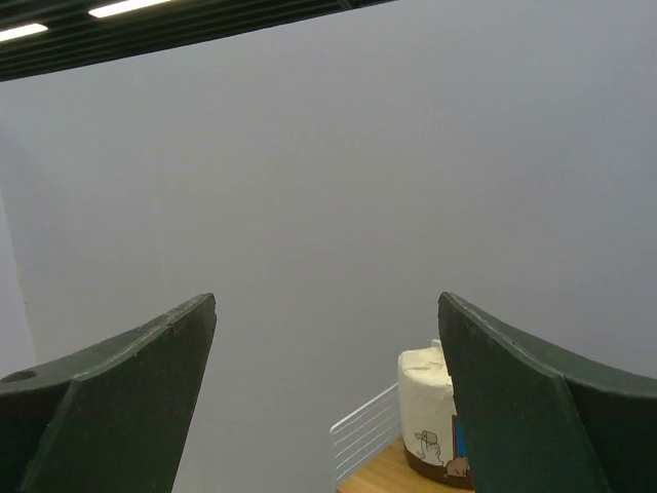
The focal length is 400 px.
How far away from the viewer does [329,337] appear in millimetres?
676

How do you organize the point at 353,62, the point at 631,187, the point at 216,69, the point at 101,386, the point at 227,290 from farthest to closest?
the point at 227,290 → the point at 216,69 → the point at 353,62 → the point at 631,187 → the point at 101,386

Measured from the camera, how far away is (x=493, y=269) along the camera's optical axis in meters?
0.575

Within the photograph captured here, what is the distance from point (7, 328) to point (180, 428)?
3.268 feet

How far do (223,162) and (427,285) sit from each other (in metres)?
0.393

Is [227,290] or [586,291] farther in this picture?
[227,290]

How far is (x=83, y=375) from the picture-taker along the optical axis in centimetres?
7.6

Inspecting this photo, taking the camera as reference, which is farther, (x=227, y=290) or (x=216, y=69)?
(x=227, y=290)

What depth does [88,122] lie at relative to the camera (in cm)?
76.7

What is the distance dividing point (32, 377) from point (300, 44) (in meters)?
0.634

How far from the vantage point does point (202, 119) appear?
0.686m

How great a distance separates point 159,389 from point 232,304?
25.31 inches

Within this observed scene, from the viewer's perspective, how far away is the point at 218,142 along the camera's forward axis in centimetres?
68.3

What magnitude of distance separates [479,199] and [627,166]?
0.179m

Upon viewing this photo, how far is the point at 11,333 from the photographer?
0.868 metres

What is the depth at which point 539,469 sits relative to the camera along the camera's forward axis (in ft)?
0.256

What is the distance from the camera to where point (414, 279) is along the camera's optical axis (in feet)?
2.014

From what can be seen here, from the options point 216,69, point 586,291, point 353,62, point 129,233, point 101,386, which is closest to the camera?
point 101,386

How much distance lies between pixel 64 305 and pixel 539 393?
1011 millimetres

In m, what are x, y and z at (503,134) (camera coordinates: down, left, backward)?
(-0.158, -0.236, -0.541)

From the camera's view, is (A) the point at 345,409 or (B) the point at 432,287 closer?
(B) the point at 432,287

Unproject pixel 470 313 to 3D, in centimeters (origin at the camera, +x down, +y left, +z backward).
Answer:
(1.9, -4.2, -12.0)

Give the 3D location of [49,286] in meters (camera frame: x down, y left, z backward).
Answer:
(0.077, 0.612, -0.875)
